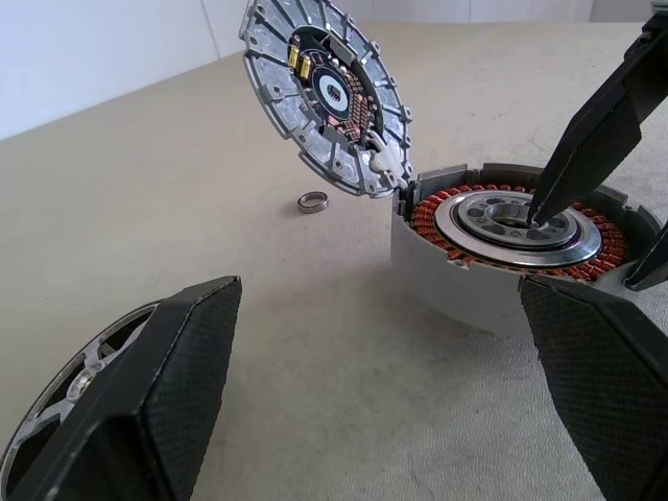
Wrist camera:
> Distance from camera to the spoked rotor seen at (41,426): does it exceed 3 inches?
Yes
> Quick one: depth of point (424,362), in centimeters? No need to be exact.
Roughly 15 centimeters
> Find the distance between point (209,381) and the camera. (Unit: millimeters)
Roughly 78 millimeters
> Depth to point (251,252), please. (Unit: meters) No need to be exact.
Roughly 0.23 meters
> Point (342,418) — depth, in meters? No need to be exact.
Roughly 0.14 meters
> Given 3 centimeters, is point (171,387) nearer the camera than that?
No
